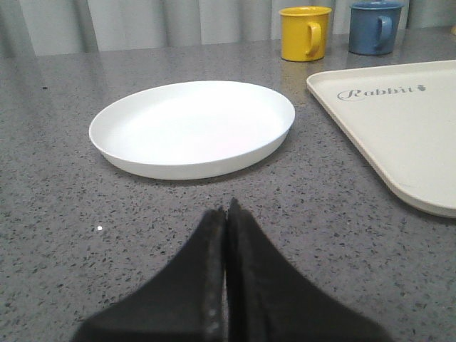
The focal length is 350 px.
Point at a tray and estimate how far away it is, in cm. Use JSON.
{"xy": [203, 128], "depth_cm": 34.5}
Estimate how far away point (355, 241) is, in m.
0.199
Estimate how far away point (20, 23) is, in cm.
66.7
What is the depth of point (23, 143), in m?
0.343
